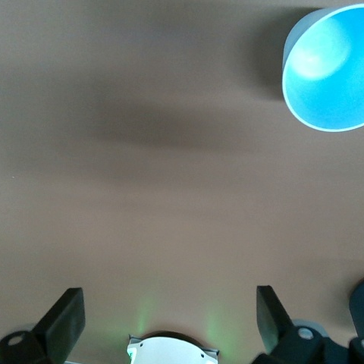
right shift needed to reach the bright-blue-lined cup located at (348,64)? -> Yes.
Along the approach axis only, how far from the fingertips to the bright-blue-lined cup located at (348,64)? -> The bright-blue-lined cup located at (348,64): 8.7 cm.
